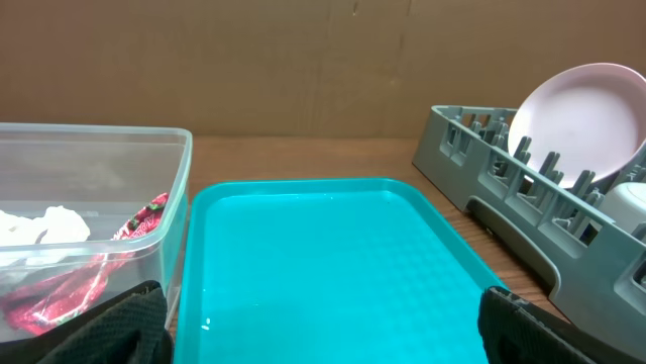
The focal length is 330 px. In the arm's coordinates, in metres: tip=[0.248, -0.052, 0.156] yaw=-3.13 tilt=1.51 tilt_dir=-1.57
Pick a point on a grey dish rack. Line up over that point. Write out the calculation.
Grey dish rack: pixel (583, 254)
Spot straight below the gripper: below the picture
Gap right in the picture ~ 0.258 m
Gap up in the picture ~ 0.164 m
Picture right, in the arm's axes = (cos(yaw), sin(yaw)) = (cos(-3.13), sin(-3.13)) = (-1.000, -0.012)
Picture up, in the arm's axes = (-sin(yaw), cos(yaw)) = (0.012, -1.000)
Move = gap right * picture right + gap up * picture up = 0.258 * (-1.000, -0.012) + 0.164 * (0.012, -1.000) = (-0.256, -0.167) m
New position = tip + move = (0.248, -0.052) + (-0.256, -0.167) = (-0.008, -0.219) m
Length of the move = sqrt((-0.256)**2 + (-0.167)**2) = 0.306 m
Lined up before moving (within 0.02 m)? 0.306 >= 0.02, so no
